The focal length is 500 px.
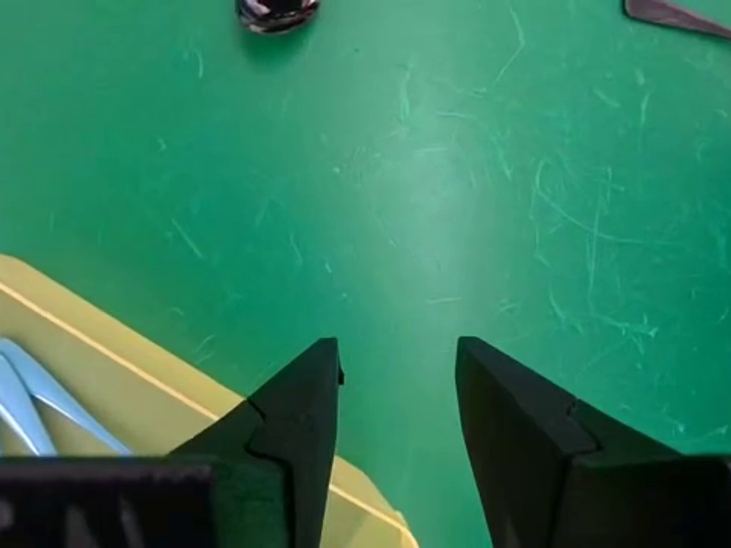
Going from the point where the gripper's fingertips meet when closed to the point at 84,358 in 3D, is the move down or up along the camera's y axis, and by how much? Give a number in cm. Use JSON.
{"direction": "down", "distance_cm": 2.5}

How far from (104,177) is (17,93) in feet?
0.201

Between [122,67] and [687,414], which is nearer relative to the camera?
[122,67]

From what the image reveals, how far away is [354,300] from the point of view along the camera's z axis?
27.0 centimetres

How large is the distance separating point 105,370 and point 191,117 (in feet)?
0.458

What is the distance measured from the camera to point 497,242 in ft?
0.924

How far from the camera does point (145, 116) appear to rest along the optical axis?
256 millimetres

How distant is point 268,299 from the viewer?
0.867 feet

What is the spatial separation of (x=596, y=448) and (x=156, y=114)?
0.857ft

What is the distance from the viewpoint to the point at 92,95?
252mm

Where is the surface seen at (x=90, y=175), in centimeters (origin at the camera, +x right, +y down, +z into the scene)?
(-14.3, -5.1, 25.2)

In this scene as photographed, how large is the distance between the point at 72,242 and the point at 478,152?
22.3cm

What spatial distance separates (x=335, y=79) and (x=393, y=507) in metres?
0.236

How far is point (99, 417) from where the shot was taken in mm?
250

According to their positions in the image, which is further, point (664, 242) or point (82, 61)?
point (664, 242)

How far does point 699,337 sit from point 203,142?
0.305m

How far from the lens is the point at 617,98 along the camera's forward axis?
11.49 inches

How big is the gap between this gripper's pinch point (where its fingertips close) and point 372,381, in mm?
167

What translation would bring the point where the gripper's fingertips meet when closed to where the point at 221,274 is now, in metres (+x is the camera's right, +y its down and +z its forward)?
(-0.082, -0.019, 0.152)

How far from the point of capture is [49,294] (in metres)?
0.243

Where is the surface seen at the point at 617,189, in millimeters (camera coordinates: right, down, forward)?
(145, -49, 292)

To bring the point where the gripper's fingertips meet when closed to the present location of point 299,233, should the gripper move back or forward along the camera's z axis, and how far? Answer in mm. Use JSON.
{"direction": "forward", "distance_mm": 157}

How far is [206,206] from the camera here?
0.260 metres

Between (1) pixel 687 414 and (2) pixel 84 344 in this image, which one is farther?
(1) pixel 687 414

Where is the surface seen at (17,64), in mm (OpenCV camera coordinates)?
(-180, -108, 248)
